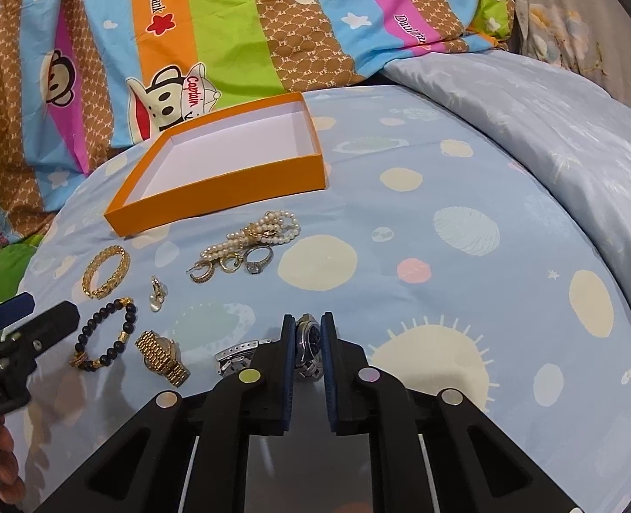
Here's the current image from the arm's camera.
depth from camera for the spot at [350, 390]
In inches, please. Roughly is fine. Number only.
3
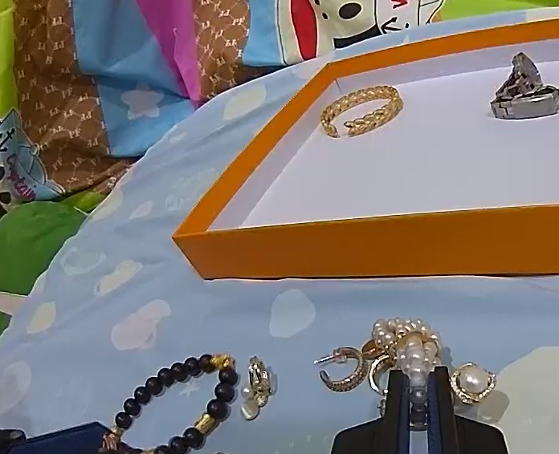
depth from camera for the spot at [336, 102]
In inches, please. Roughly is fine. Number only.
14
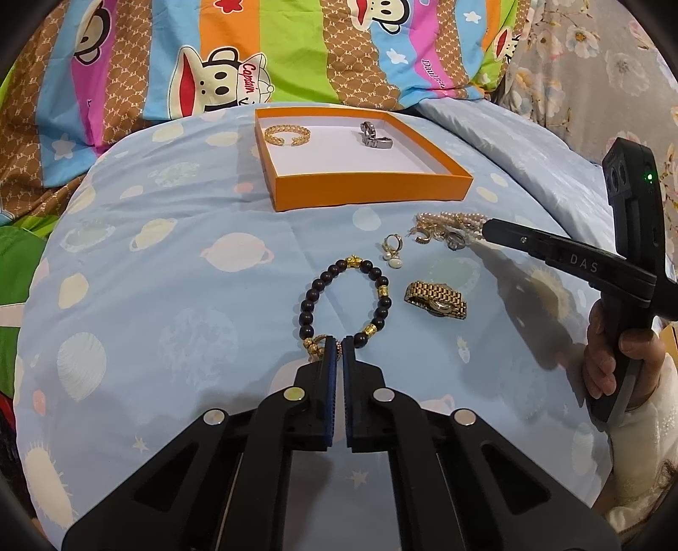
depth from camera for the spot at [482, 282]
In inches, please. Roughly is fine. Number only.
7
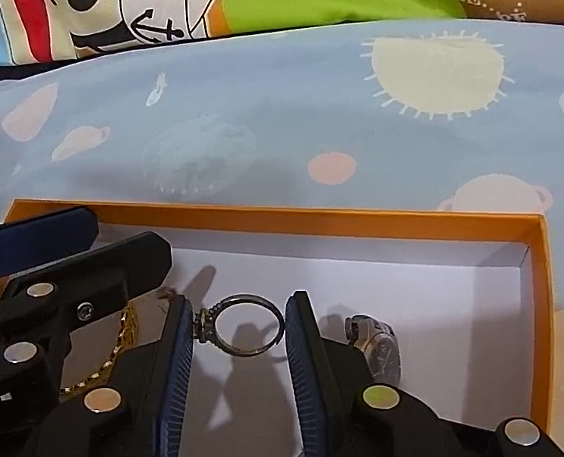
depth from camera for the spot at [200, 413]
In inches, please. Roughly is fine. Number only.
6
